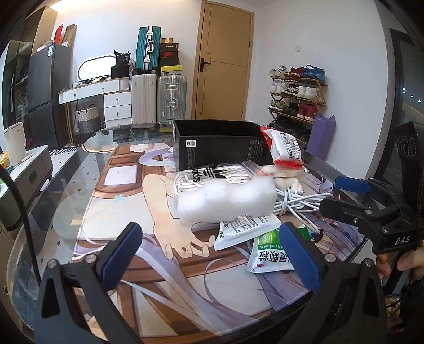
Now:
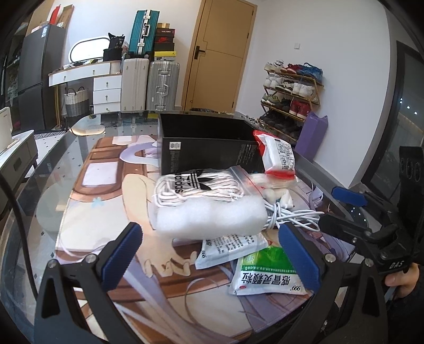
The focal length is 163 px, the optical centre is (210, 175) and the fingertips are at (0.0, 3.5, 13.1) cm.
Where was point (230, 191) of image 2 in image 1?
[243, 178]
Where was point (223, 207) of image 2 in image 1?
[237, 187]
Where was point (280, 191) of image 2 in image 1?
[290, 180]
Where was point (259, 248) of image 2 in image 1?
[273, 227]
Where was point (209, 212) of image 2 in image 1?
[224, 190]
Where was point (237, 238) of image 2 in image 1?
[252, 219]
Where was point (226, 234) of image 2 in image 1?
[242, 214]
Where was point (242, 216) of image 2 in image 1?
[255, 194]
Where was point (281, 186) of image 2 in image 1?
[290, 175]
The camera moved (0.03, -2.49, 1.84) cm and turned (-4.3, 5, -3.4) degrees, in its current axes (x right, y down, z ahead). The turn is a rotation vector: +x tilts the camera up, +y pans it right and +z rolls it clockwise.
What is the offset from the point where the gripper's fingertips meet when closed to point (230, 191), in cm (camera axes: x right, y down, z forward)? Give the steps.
Same point in image 1: (243, 178)
Lens distortion: small
Corrected for the turn = (243, 178) rotated by (4.3, -5, 3.4) degrees = (229, 167)
Shift in y = 167 - 191 = -24 px
Pixels from centre = 167 - 175 = -8 px
Depth = (focal length * move down - pixels from centre * move ahead) / shift = (163 * (-2.49) - (-8) * 1.84) / (-24) = (-405.87 - (-14.72)) / (-24) = -391.15 / (-24) = 16.3 cm
Right of the camera = (x - centre x) * depth / focal length = (230 - 210) * 16.3 / 163 = 2.0 cm
Down from the camera = (y - centre y) * depth / focal length = (191 - 175) * 16.3 / 163 = 1.6 cm
From the fingertips = (right, down, depth) - fingertips = (2.0, 1.6, 16.3) - (0.0, 3.5, 13.1) = (2.0, -1.9, 3.2) cm
Between the fingers? no
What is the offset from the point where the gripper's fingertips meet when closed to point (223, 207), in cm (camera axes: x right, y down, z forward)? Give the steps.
Same point in image 1: (237, 187)
Lens distortion: small
Corrected for the turn = (237, 187) rotated by (4.3, -5, 3.4) degrees = (222, 176)
Shift in y = 176 - 207 = -31 px
Pixels from centre = 176 - 175 = 1 px
Depth = (focal length * move down - pixels from centre * move ahead) / shift = (163 * (-2.49) - 1 * 1.84) / (-31) = (-405.87 - 1.84) / (-31) = -407.71 / (-31) = 13.2 cm
Right of the camera = (x - centre x) * depth / focal length = (223 - 210) * 13.2 / 163 = 1.1 cm
Down from the camera = (y - centre y) * depth / focal length = (207 - 175) * 13.2 / 163 = 2.6 cm
From the fingertips = (right, down, depth) - fingertips = (1.1, 2.6, 13.2) - (0.0, 3.5, 13.1) = (1.1, -0.9, 0.1) cm
Between the fingers? yes
